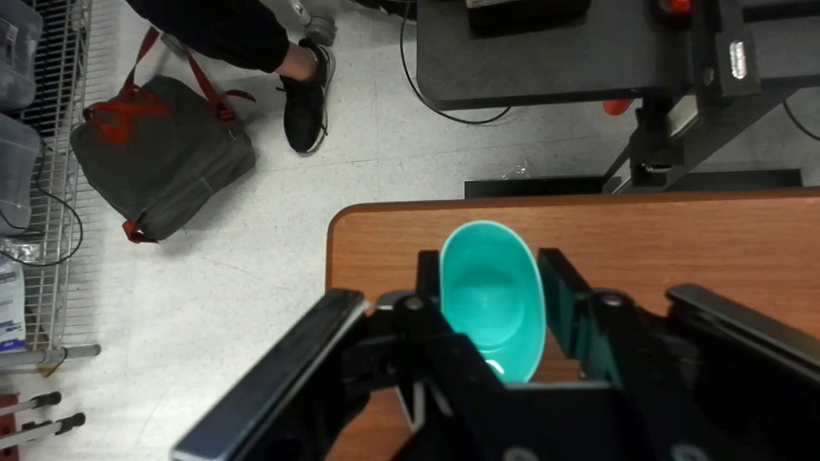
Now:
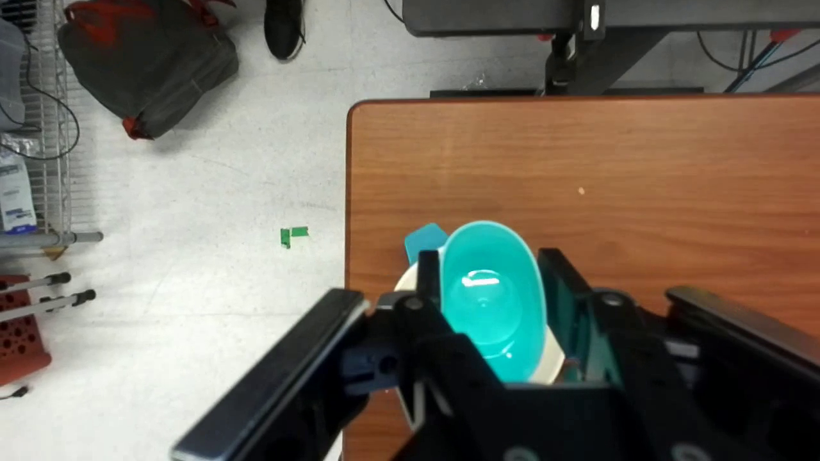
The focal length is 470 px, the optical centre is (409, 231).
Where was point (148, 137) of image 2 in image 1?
[151, 240]
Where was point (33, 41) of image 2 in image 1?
[50, 143]
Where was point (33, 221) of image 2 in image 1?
[22, 335]
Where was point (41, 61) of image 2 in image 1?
[55, 162]
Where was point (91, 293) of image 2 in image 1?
[80, 417]
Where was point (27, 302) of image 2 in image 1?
[11, 429]
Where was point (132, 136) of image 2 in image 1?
[133, 239]
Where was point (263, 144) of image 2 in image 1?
[279, 244]
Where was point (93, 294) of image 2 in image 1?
[83, 418]
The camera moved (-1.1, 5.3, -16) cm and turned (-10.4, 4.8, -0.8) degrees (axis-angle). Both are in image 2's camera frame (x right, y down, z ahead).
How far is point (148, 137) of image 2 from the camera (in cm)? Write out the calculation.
In image 1: (151, 240)
Lens distortion: small
Without the rotation = (151, 240) rotated by (10.4, -4.8, 0.8) degrees = (93, 148)
Shift in x = 93 - 148 = -55 px
Pixels from centre = 93 - 409 = -316 px
Depth = (focal length * move right - pixels from centre * move ahead) / shift = (470 * (-1.1) - (-316) * (-16)) / (-55) = (-517 - 5056) / (-55) = -5573 / (-55) = 101.3 cm
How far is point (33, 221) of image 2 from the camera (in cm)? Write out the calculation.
In image 1: (22, 335)
Lens distortion: small
Without the rotation = (22, 335) rotated by (10.4, -4.8, 0.8) degrees = (-40, 247)
Shift in x = -40 - 33 = -73 px
Pixels from centre = -40 - 409 = -449 px
Depth = (focal length * move right - pixels from centre * move ahead) / shift = (470 * (-1.1) - (-449) * (-16)) / (-73) = (-517 - 7184) / (-73) = -7701 / (-73) = 105.5 cm
